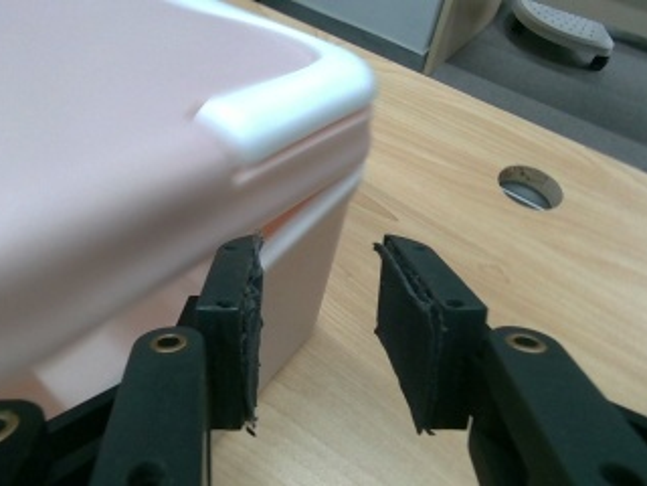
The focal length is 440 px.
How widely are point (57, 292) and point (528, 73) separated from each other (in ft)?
5.98

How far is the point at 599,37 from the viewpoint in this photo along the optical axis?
162.1 centimetres

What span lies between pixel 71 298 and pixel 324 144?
0.10m

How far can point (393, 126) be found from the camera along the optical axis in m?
0.39

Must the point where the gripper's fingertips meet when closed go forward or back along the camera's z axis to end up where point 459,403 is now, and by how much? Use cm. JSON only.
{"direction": "back", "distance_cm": 3.3}

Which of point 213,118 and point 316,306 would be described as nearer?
point 213,118

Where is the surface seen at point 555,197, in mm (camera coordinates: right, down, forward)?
(182, -36, 364)

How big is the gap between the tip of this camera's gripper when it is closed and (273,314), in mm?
87

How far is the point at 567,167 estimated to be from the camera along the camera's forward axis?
15.09 inches

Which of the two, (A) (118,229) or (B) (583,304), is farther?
(B) (583,304)

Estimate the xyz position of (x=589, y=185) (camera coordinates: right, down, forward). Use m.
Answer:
(0.212, -0.046, 0.372)

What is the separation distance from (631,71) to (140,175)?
80.42 inches

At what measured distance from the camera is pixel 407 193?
34.1 cm

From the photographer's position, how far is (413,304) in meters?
0.09

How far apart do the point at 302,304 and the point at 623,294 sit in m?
0.22

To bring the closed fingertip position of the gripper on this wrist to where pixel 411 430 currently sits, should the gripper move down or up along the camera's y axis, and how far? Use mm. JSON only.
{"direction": "down", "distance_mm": 89}

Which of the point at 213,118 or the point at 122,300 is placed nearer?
the point at 122,300

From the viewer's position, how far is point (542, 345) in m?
0.07

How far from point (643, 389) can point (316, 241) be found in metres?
0.21

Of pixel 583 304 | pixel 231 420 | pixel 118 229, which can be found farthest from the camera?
pixel 583 304

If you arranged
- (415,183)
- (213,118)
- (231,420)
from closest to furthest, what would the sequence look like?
(231,420), (213,118), (415,183)

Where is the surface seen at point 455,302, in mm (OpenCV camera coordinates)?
(22, 10, 77)

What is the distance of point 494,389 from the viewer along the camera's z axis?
0.221 ft

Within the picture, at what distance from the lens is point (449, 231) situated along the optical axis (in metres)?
0.32

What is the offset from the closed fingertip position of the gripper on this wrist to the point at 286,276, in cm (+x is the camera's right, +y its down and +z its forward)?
(-1.4, 0.5, 6.9)

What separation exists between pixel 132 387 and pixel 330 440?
187 mm

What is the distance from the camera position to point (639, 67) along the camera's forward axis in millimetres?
1710
